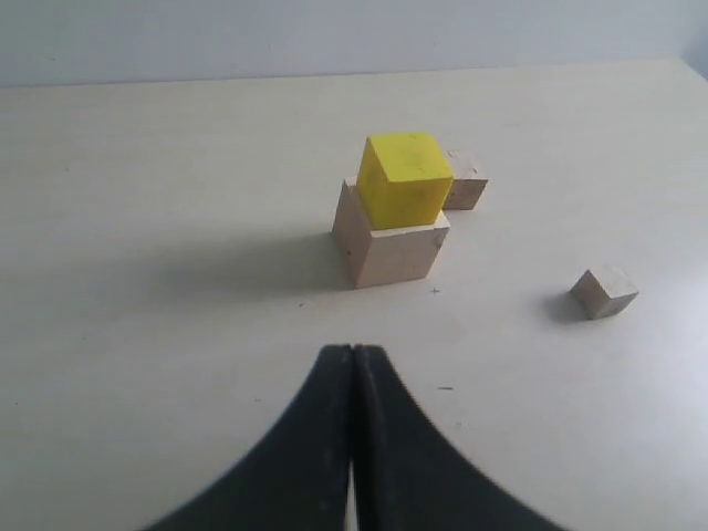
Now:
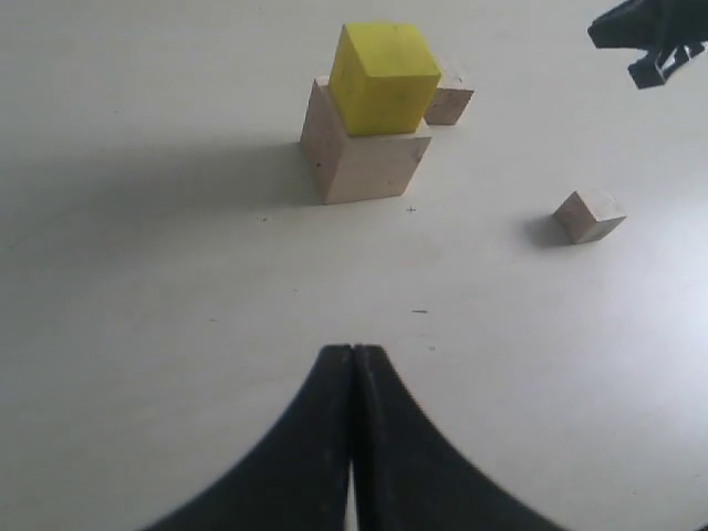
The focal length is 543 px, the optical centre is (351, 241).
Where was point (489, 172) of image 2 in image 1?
[506, 252]
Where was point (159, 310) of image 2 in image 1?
[210, 391]
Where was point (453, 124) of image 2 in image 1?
[470, 209]
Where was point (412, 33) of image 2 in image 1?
[427, 141]
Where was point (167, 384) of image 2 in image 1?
[218, 460]
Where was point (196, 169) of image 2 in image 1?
[241, 261]
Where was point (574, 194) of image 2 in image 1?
[587, 272]
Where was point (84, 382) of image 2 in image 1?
[146, 459]
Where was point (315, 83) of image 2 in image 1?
[345, 183]
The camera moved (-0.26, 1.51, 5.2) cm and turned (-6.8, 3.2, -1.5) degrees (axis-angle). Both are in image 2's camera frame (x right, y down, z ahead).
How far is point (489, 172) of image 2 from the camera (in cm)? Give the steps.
Match in image 1: (506, 252)
Lens distortion: small
With the camera's turn undone = (506, 252) rotated by (6.8, -3.2, 1.5) degrees = (475, 191)
Shift in y = 191 - 172 = 19 px
Pixels from centre = 191 - 241 = -50 px
Depth = (focal length · move down - pixels from centre · move ahead) / shift = (543 · 1.51 - (-50) · 5.2) / 19 = (819.93 - (-260)) / 19 = 1079.93 / 19 = 56.8 cm
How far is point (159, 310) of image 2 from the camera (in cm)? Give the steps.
Match in image 1: (210, 391)
Lens distortion: small
With the camera's turn undone = (210, 391) rotated by (6.8, -3.2, 1.5) degrees = (178, 321)
Shift in x = 178 - 159 = 19 px
Pixels from centre = 178 - 351 = -173 px
Depth = (focal length · move right - pixels from centre · move ahead) / shift = (543 · (-0.26) - (-173) · 5.2) / 19 = (-141.18 - (-899.6)) / 19 = 758.42 / 19 = 39.9 cm
